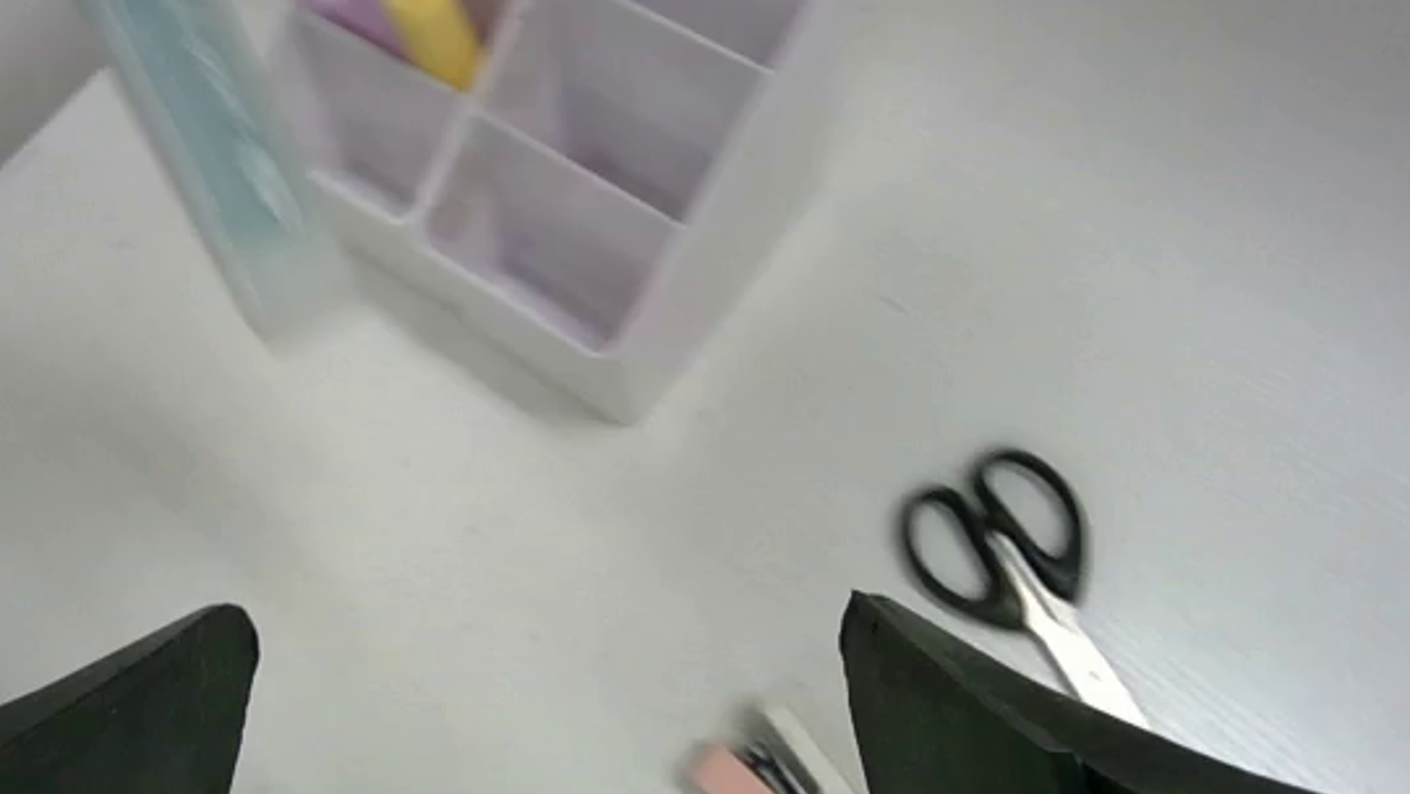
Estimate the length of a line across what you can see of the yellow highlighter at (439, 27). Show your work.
Physical size ≈ 2.5 cm
Edge pixels: (402, 45), (465, 15)
Apparent size = √((465 − 402)² + (45 − 15)²) = 70 px
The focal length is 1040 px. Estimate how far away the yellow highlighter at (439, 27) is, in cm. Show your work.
Depth = focal length × physical size / apparent size = 1040 × 2.5 / 70 = 37.1 cm
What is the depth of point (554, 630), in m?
0.40
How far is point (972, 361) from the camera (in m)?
0.40
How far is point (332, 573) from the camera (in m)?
0.42
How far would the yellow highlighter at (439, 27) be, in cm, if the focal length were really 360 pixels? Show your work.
Depth = focal length × physical size / apparent size = 360 × 2.5 / 70 = 12.9 cm
